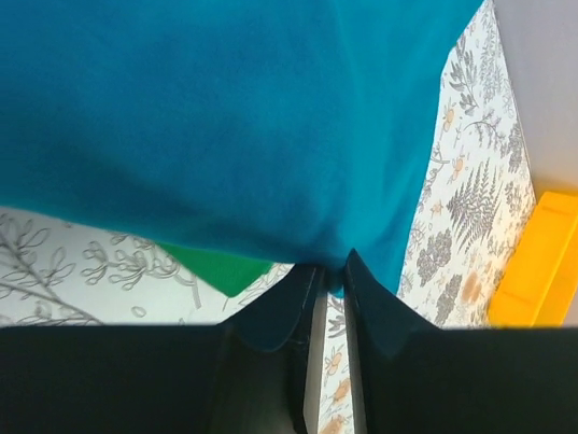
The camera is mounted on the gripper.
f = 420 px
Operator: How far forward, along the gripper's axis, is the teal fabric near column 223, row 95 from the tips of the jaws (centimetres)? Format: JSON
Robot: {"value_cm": 3.0}
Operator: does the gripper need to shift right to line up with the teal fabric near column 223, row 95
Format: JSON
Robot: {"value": false}
